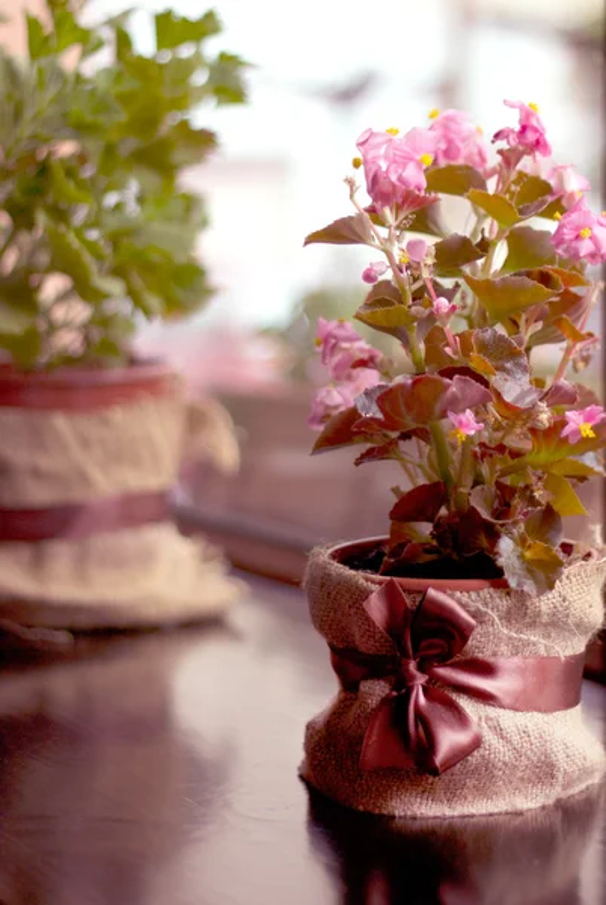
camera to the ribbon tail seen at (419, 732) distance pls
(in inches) The ribbon tail seen at (419, 732) appears at a camera distance of 29.7 inches.
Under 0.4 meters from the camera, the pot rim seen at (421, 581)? no
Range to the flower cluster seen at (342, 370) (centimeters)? The range from the camera to the flower cluster seen at (342, 370) is 82.8 centimeters.
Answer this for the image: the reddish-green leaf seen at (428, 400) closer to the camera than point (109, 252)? yes
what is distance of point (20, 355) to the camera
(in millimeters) The camera is separated from point (20, 355) by 1083 millimeters.
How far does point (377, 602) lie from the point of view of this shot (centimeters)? Point (377, 602) sits 76.0 centimeters from the camera.
